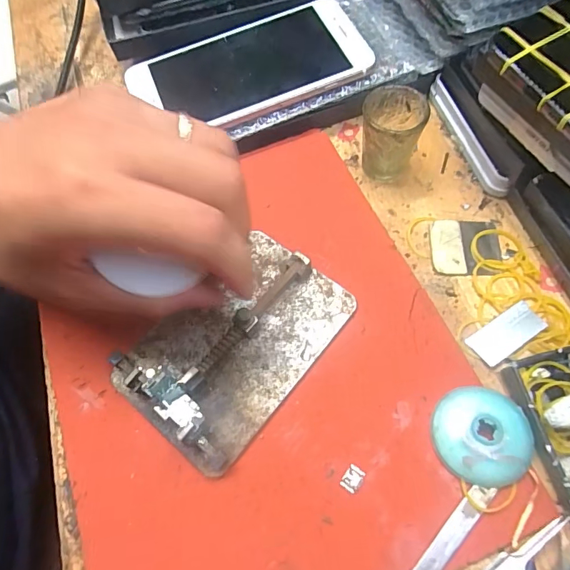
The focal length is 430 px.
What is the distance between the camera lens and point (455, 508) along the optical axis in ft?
0.63

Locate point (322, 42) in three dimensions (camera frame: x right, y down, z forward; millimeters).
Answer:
(25, -160, 283)

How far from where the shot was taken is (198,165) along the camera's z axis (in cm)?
16.5

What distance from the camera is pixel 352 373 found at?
0.727 ft

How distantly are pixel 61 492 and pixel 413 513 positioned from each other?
0.553 feet

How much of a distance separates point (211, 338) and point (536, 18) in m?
0.23

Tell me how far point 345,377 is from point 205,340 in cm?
7.7

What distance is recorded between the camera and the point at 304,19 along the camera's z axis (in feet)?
0.97

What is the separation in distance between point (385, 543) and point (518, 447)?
73 millimetres

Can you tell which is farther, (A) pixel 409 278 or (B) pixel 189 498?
(A) pixel 409 278

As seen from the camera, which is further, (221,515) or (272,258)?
(272,258)

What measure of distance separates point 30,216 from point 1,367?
0.29 meters

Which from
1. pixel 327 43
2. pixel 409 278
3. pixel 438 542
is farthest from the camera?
pixel 327 43

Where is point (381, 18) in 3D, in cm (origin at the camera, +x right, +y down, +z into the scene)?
(6.9, -19.0, 30.5)

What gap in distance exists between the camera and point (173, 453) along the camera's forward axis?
21.1cm

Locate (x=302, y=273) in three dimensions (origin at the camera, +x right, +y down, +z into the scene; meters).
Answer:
(0.010, -0.006, 0.237)

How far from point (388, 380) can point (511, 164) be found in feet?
0.48

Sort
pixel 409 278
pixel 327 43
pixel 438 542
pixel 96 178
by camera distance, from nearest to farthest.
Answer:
1. pixel 96 178
2. pixel 438 542
3. pixel 409 278
4. pixel 327 43

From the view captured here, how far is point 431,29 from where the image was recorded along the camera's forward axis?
10.78 inches

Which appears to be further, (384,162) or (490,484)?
(384,162)

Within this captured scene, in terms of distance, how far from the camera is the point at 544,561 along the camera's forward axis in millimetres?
187

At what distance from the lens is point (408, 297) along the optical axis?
23.8 centimetres

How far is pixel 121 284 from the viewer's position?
0.18m
